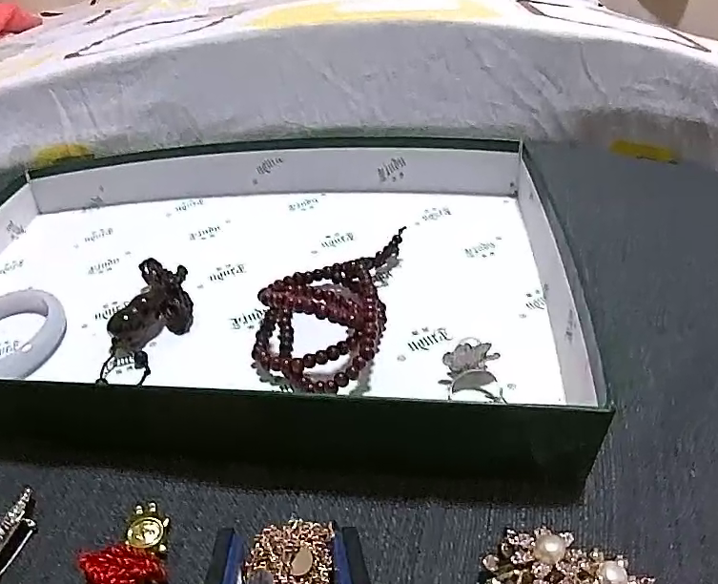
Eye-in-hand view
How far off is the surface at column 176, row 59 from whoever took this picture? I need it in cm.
52.1
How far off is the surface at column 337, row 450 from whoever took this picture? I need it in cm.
17.6
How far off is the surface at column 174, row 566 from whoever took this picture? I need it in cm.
15.5
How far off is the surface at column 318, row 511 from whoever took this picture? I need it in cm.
17.2
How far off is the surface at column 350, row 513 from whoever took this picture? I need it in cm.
17.1
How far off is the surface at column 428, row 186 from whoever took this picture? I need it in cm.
34.2
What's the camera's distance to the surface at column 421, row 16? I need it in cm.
49.7
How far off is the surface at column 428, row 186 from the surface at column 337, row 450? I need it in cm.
20.5
